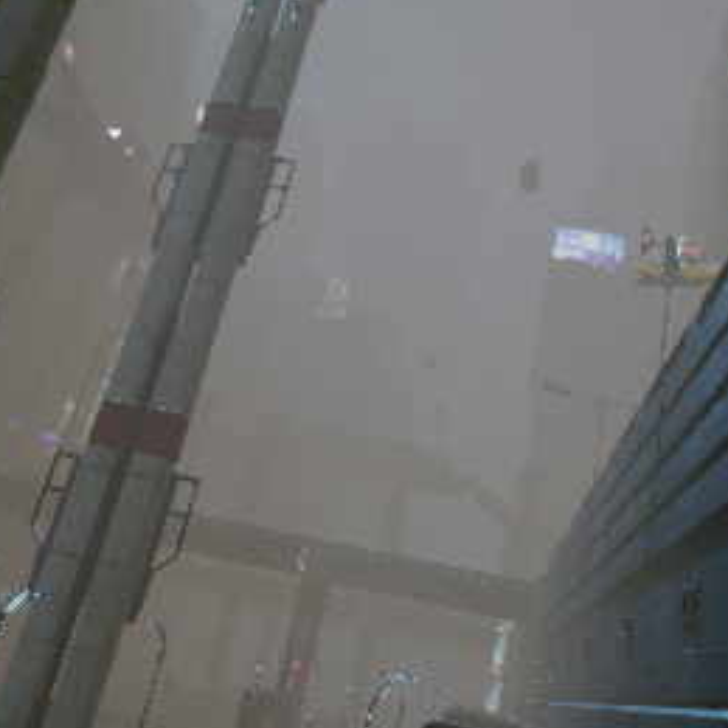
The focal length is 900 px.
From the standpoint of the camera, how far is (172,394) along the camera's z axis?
22439mm

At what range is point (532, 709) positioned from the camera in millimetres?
39022

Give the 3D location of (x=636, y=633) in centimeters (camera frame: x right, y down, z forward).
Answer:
(535, 516, 1784)

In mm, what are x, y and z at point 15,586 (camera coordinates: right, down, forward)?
(-27587, 17215, 75577)

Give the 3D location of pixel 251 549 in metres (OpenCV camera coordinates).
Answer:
(-6.59, 10.79, 55.75)

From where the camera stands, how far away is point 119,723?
61414 mm

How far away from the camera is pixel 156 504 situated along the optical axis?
71.3ft

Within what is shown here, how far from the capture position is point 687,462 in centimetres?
1426

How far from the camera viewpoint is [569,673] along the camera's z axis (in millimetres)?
28975

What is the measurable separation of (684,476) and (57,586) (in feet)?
46.4

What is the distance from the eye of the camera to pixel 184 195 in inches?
958

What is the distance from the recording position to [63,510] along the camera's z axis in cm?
2209

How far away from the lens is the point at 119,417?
2236 centimetres
